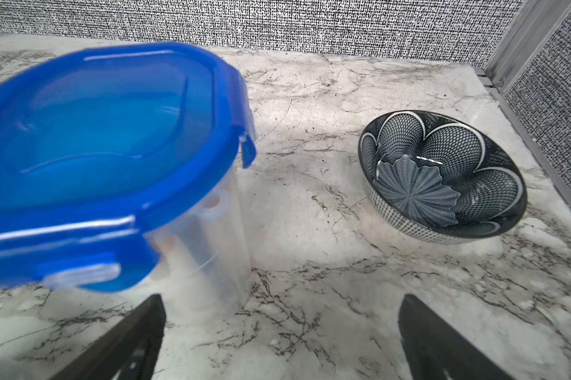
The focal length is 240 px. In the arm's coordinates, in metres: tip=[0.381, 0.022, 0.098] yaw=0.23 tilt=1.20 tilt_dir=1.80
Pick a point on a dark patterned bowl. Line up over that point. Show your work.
Dark patterned bowl: at (443, 182)
Spot straight below the gripper: (282, 350)
Error right in the image ~ 0.139 m
Error up in the image ~ 0.111 m
Image right, in the arm's axes = (cos(yaw), sin(yaw)) = (cos(0.23), sin(0.23)) = (0.974, 0.228)
Image up, in the arm's axes = (-sin(yaw), cos(yaw)) = (-0.228, 0.974)
Move = error right * image right + error up * image up = 0.139 * (0.974, 0.228) + 0.111 * (-0.228, 0.974) = (0.110, 0.140) m
New position = tip + move = (0.381, 0.022) + (0.110, 0.140) = (0.491, 0.162) m
Distance to move = sqrt(0.110**2 + 0.140**2) = 0.178 m
Lined up before moving (within 0.02 m)? 0.178 >= 0.02, so no
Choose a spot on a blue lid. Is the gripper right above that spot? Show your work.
Blue lid: at (96, 143)
Spot straight below the gripper: (282, 350)
Error right in the image ~ -0.062 m
Error up in the image ~ 0.031 m
Image right, in the arm's axes = (cos(yaw), sin(yaw)) = (cos(0.23), sin(0.23)) = (0.974, 0.228)
Image up, in the arm's axes = (-sin(yaw), cos(yaw)) = (-0.228, 0.974)
Move = error right * image right + error up * image up = -0.062 * (0.974, 0.228) + 0.031 * (-0.228, 0.974) = (-0.067, 0.016) m
New position = tip + move = (0.381, 0.022) + (-0.067, 0.016) = (0.314, 0.038) m
Distance to move = sqrt((-0.067)**2 + 0.016**2) = 0.069 m
Lined up (within 0.02 m)? 0.069 >= 0.02, so no
